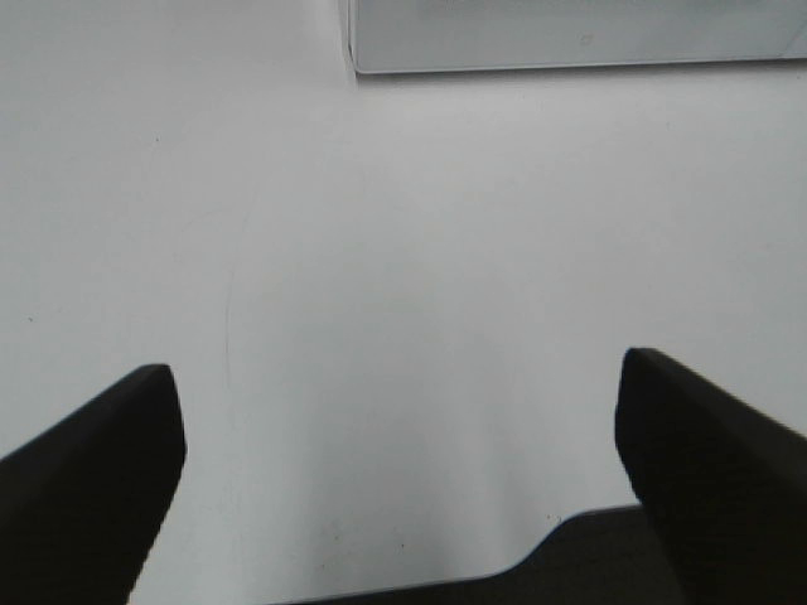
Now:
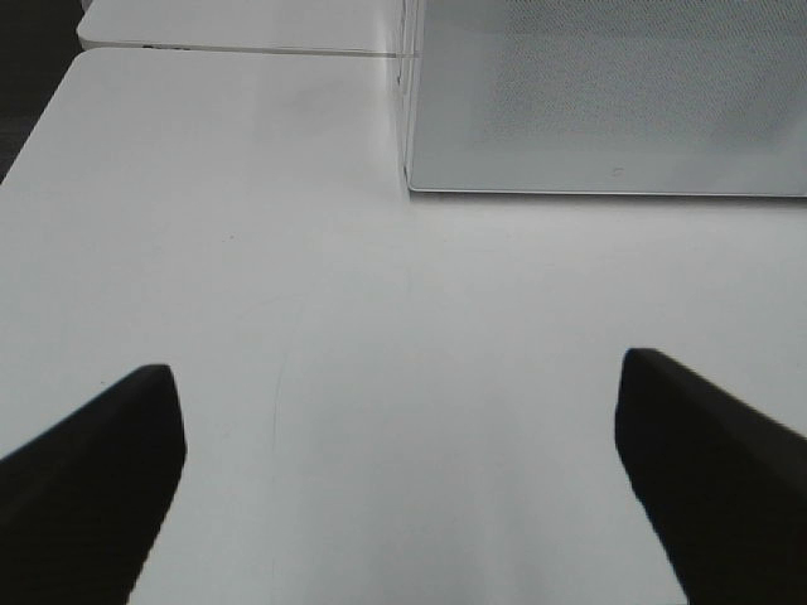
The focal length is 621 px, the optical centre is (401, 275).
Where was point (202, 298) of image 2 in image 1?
[129, 214]
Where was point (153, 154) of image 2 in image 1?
[51, 41]
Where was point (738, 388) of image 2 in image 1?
[710, 276]
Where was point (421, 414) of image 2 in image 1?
[384, 329]
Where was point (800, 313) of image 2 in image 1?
[775, 190]
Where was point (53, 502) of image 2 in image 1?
on the gripper
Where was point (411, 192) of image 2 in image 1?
[358, 74]
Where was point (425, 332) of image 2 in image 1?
[383, 238]
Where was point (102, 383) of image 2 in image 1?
[26, 321]
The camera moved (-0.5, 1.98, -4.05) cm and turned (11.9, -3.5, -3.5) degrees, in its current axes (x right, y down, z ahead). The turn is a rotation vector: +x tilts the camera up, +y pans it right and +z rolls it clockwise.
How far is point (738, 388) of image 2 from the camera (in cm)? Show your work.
Match in image 1: (710, 276)
Lens distortion: small
Without the rotation = (710, 276) rotated by (-11.9, 3.5, 3.5) degrees = (763, 431)
Shift in y = 431 - 388 = 43 px
Pixels from centre = 431 - 275 = 156 px
Depth = (focal length * move down - pixels from centre * move ahead) / shift = (621 * 1.98 - 156 * (-4.05)) / 43 = (1229.58 - (-631.8)) / 43 = 1861.38 / 43 = 43.3 cm
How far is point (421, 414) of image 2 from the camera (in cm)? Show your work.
Match in image 1: (384, 329)
Lens distortion: small
Without the rotation = (384, 329) rotated by (-11.9, 3.5, 3.5) degrees = (415, 463)
Shift in y = 463 - 414 = 49 px
Pixels from centre = 463 - 275 = 188 px
Depth = (focal length * move down - pixels from centre * move ahead) / shift = (621 * 1.98 - 188 * (-4.05)) / 49 = (1229.58 - (-761.4)) / 49 = 1990.98 / 49 = 40.6 cm
